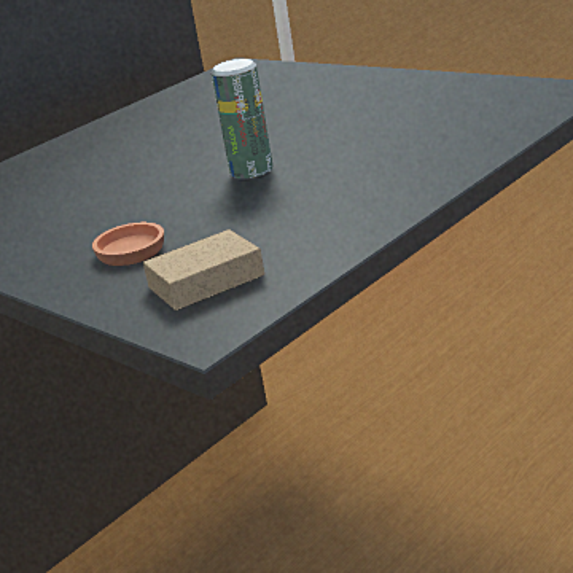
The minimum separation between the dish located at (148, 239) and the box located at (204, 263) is 6 cm.
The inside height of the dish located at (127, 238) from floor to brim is 1 cm.
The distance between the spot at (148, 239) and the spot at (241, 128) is 18 cm.
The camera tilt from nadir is 63 deg.
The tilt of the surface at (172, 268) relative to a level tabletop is 0 deg.
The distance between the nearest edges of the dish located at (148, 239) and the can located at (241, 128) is 15 cm.
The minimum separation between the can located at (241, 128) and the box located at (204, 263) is 20 cm.
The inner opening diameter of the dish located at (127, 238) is 7 cm.
